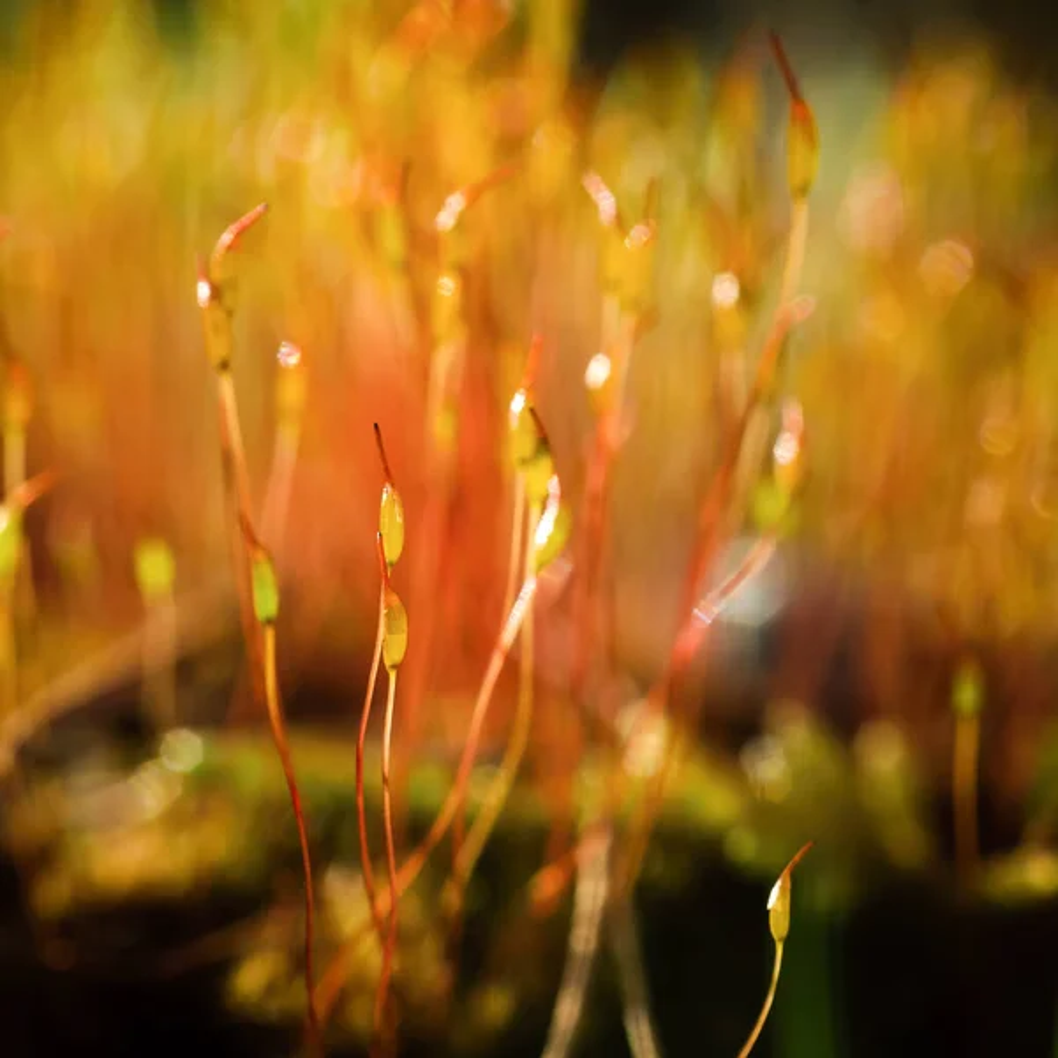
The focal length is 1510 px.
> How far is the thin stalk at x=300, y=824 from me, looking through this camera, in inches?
1.6 inches
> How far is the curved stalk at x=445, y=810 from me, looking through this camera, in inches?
1.8 inches
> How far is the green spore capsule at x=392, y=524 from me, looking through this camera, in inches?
1.5 inches
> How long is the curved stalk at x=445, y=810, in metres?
0.015 metres
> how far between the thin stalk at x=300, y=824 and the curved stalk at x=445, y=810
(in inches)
0.3 inches
